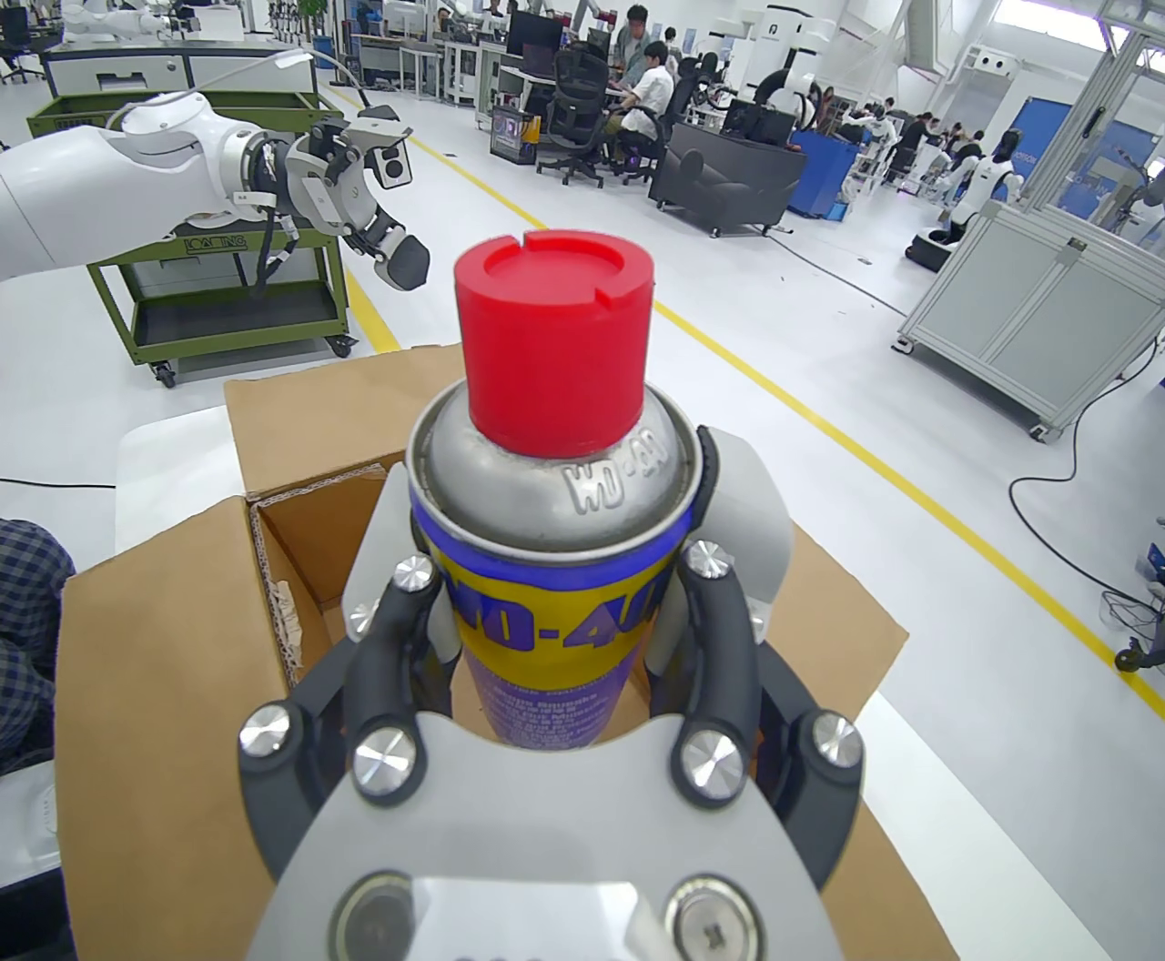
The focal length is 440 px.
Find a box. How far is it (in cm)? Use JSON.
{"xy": [166, 636], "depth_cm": 22.1}
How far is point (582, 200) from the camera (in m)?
3.441
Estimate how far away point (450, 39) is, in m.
4.348
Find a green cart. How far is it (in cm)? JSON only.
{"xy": [228, 300], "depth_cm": 143.1}
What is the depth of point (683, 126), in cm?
322.1
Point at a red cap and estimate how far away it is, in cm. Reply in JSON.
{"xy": [555, 348], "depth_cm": 6.3}
